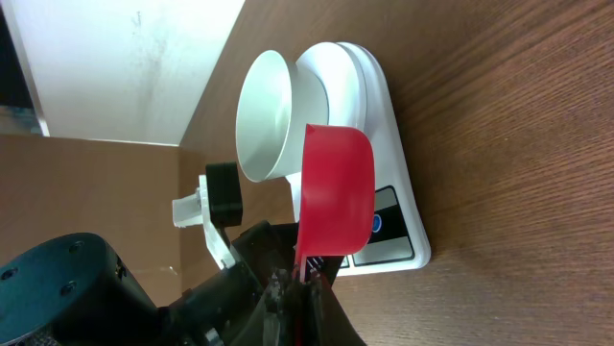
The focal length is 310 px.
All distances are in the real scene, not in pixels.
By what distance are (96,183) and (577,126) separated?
1.063 metres

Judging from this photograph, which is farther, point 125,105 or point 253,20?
point 125,105

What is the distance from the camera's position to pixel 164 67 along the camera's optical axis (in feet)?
2.346

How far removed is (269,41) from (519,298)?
45.0 centimetres

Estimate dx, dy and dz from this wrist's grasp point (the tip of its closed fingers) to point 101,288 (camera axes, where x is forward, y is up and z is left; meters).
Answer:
(0.034, -0.014, 0.085)

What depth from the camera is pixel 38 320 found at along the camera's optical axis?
0.382ft

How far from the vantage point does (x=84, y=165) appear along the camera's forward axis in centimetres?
91.1

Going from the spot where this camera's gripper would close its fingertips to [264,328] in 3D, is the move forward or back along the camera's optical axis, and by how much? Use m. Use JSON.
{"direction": "back", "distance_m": 0.035}

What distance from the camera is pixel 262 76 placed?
1.034ft

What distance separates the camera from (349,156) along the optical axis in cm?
11.0

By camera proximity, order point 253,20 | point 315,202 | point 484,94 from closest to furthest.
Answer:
point 315,202 → point 484,94 → point 253,20

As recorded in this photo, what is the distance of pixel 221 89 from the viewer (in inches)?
26.84

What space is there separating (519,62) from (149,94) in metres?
0.814

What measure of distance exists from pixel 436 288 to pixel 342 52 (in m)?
0.202

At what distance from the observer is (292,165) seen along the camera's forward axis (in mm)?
266

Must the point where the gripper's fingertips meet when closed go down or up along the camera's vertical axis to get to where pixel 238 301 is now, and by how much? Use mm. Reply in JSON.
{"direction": "down", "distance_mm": 44}

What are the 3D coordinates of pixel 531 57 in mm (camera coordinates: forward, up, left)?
(177, 66, -131)

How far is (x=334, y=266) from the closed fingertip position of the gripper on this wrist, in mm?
144

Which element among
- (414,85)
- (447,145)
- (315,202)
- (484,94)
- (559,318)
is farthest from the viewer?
(414,85)

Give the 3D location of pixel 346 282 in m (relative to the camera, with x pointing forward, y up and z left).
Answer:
(0.303, -0.106, -0.041)

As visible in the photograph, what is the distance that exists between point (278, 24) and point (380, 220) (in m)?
0.350

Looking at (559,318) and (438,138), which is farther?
(438,138)

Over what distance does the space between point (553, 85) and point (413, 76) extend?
3.83 inches

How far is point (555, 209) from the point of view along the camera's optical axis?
16.4 centimetres

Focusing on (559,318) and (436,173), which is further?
(436,173)

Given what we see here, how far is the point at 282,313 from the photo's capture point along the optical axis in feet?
0.216

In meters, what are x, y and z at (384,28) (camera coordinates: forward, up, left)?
(0.278, 0.129, -0.072)
